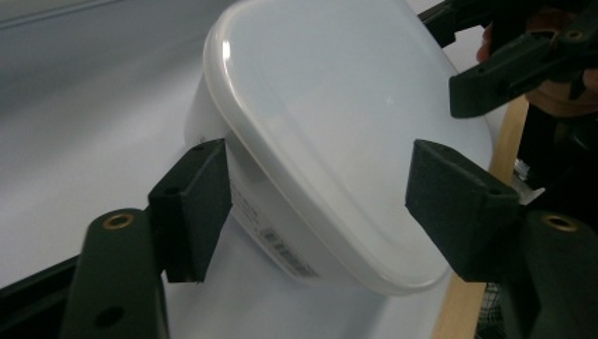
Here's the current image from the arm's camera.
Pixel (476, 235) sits 0.067 m from the camera.
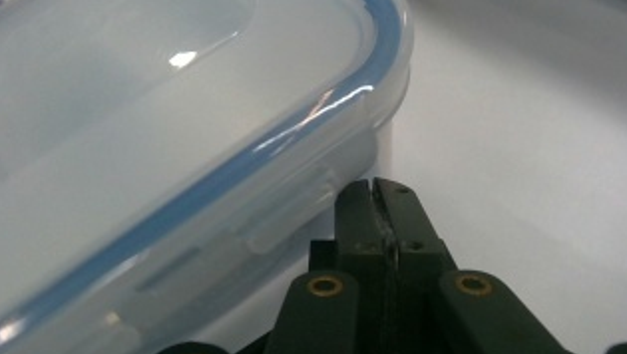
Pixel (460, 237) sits 0.130 m from the camera.
